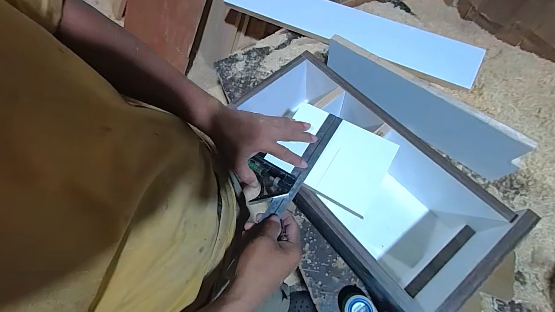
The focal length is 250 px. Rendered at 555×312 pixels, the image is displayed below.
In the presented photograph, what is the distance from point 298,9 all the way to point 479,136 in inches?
23.07

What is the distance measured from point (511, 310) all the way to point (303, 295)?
763mm

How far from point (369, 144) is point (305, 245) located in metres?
0.240

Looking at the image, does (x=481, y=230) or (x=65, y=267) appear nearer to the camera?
(x=65, y=267)

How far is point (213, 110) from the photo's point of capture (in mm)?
364

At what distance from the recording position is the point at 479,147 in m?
0.472

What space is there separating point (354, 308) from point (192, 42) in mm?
1127

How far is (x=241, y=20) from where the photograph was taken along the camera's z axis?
1000 mm

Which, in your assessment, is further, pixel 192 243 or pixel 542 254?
pixel 542 254

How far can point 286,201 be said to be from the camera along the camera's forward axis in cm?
38.6

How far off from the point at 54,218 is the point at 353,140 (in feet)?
1.234

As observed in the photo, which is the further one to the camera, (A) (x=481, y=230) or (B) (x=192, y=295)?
(A) (x=481, y=230)

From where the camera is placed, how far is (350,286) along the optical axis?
47.3cm

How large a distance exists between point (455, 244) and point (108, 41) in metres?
0.588

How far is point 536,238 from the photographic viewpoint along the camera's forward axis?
47.8 cm

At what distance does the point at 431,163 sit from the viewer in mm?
410

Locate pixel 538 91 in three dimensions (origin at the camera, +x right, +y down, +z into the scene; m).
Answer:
(0.741, -0.183, 0.718)

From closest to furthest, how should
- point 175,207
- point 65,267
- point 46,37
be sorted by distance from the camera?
point 65,267 → point 46,37 → point 175,207

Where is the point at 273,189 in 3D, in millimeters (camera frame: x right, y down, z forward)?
(-6, 52, 394)

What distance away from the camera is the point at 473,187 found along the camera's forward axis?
15.19 inches

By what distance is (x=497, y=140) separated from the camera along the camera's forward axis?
17.51 inches

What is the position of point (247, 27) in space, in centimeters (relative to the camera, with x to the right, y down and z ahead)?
(-12.2, -52.5, 103.1)

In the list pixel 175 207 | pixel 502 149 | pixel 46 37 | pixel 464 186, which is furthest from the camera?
pixel 502 149
